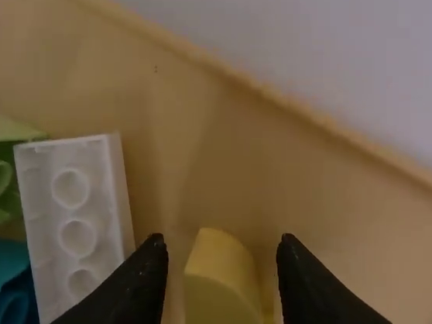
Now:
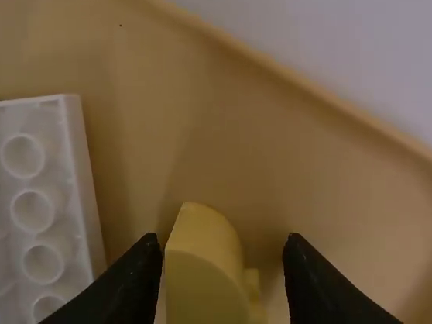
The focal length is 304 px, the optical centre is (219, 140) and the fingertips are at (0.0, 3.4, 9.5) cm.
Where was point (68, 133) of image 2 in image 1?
[110, 168]
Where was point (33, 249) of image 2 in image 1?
[77, 273]
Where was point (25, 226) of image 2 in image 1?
[69, 251]
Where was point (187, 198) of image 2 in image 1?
[205, 223]
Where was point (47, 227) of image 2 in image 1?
[90, 253]
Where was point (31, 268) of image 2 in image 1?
[74, 290]
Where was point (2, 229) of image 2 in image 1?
[50, 254]
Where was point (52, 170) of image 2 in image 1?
[95, 200]
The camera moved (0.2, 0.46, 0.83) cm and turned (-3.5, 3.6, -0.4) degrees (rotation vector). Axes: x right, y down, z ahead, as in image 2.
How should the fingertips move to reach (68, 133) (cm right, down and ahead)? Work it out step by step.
Match in image 1: (110, 168)
Lens distortion: small
Corrected for the turn = (110, 168) rotated by (3.5, -3.6, 0.4) degrees = (88, 149)
Parallax in x = 88 - 68 = 20 px
Pixels from centre = 88 - 219 = -131 px
Depth = (focal length * move right - pixels from centre * move ahead) / parallax = (304 * 0.2 - (-131) * 0.83) / 20 = (60.8 - (-108.73)) / 20 = 169.53 / 20 = 8.5 cm
Right of the camera = (x - centre x) * depth / focal length = (68 - 219) * 8.5 / 304 = -4.2 cm
Down from the camera = (y - centre y) * depth / focal length = (133 - 140) * 8.5 / 304 = -0.2 cm
From the fingertips = (right, down, depth) - fingertips = (-4.2, -0.2, 8.5) - (0.0, 3.4, 9.5) = (-4.2, -3.6, -1.0) cm
Between the fingers? no
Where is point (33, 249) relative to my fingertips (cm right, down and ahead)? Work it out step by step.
Match in image 1: (77, 273)
Lens distortion: small
Corrected for the turn = (77, 273) rotated by (3.5, -3.6, 0.4) degrees = (56, 254)
Parallax in x = 56 - 33 = 23 px
Pixels from centre = 56 - 219 = -163 px
Depth = (focal length * move right - pixels from centre * move ahead) / parallax = (304 * 0.2 - (-163) * 0.83) / 23 = (60.8 - (-135.29)) / 23 = 196.09 / 23 = 8.5 cm
Right of the camera = (x - centre x) * depth / focal length = (33 - 219) * 8.5 / 304 = -5.2 cm
Down from the camera = (y - centre y) * depth / focal length = (249 - 140) * 8.5 / 304 = 3.0 cm
From the fingertips = (right, down, depth) - fingertips = (-5.2, 3.0, 8.5) - (0.0, 3.4, 9.5) = (-5.2, -0.4, -1.0) cm
Between the fingers? no
